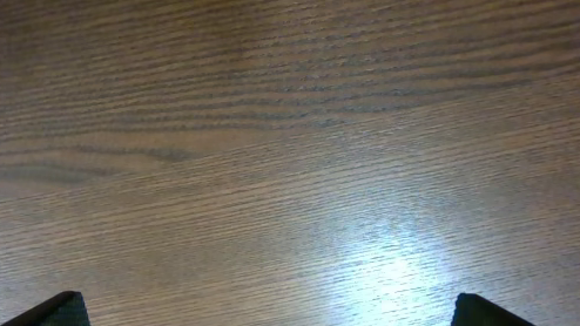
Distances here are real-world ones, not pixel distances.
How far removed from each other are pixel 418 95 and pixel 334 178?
0.185ft

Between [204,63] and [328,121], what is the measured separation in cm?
6.3

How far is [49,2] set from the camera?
156 mm

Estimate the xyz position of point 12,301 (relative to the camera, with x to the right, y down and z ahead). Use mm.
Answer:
(-146, 73, 188)

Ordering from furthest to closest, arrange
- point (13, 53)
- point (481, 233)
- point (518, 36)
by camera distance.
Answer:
point (481, 233) > point (518, 36) > point (13, 53)

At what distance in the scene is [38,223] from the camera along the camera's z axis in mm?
179

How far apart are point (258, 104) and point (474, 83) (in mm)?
104

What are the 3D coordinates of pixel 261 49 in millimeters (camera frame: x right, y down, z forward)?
(-13, -51, 172)

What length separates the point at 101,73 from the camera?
16.6 centimetres

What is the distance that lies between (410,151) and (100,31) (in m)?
0.154

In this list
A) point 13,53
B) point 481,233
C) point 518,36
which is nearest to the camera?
point 13,53

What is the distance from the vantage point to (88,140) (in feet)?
0.565

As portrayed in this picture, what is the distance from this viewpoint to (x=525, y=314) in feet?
0.741

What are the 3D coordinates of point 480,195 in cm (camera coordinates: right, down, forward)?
(9.9, 1.7, 20.3)

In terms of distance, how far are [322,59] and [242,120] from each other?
0.151 ft

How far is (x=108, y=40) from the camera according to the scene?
0.534 ft

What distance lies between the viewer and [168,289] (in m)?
0.196

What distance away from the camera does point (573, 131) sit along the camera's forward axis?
7.89 inches

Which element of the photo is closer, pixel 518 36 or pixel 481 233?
pixel 518 36

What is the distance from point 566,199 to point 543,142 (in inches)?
1.45

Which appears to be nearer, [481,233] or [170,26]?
[170,26]

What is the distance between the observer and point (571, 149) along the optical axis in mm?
203

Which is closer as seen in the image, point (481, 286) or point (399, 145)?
point (399, 145)
